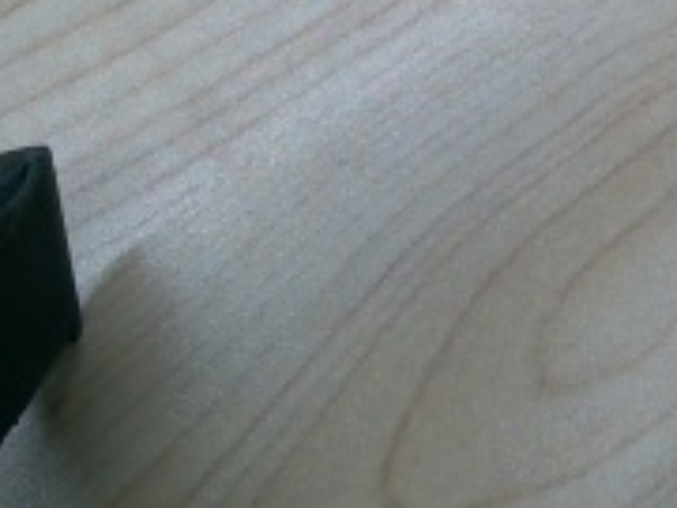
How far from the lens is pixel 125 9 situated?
112mm

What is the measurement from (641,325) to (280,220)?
0.149ft

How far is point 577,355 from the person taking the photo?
0.308 feet

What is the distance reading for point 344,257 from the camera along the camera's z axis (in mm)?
100

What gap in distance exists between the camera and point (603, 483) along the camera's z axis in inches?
3.53

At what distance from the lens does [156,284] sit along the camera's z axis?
0.101 m

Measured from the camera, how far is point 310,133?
0.105 meters

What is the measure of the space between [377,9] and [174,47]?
2.8cm

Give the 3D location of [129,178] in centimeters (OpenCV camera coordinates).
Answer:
(-2.6, -1.0, 10.5)

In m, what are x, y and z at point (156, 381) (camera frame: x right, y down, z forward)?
(-0.021, 0.014, 0.097)

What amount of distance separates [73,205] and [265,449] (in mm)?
39

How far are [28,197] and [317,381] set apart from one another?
0.037 m

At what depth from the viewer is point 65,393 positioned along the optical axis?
98 mm

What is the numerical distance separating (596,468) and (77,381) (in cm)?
6.0

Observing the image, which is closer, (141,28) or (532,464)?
(532,464)

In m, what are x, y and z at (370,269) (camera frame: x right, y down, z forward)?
(0.004, 0.002, 0.099)

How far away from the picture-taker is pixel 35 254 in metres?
0.080

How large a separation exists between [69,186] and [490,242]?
0.053 meters

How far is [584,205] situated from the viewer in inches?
3.91
